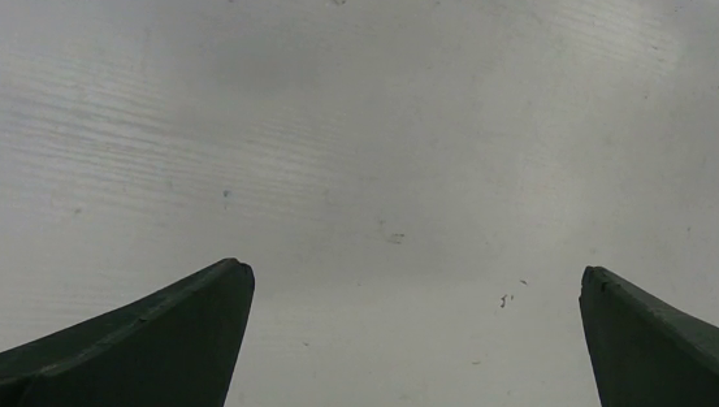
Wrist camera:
[request] Need to know the nearer one: the surface at (603, 254) or the surface at (196, 342).
a) the surface at (196, 342)
b) the surface at (603, 254)
[reply] a
[request] What depth does the camera see the surface at (81, 233) at?
a) 14.4 cm
b) 25.6 cm
[reply] b
[request] How far is the surface at (337, 12) from where the picture was taken?
a) 11.3 cm
b) 7.7 cm
c) 16.6 cm
d) 24.3 cm
[reply] d
[request] Find the distance between the surface at (52, 115) and the camera.
a) 93.7 cm
b) 59.2 cm
c) 37.4 cm
d) 23.6 cm
[reply] d
[request] Does the surface at (137, 350) appear closer to the camera than the surface at (627, 68) in this picture?
a) Yes
b) No
[reply] a
[request] Q: distance between the surface at (196, 342) and the surface at (627, 68)?
a) 25.9 cm
b) 9.1 cm
c) 15.4 cm
[reply] a
[request] I want to know how far the surface at (337, 12) is from the surface at (603, 254).
a) 10.2 cm
b) 44.0 cm
c) 21.2 cm
[reply] c
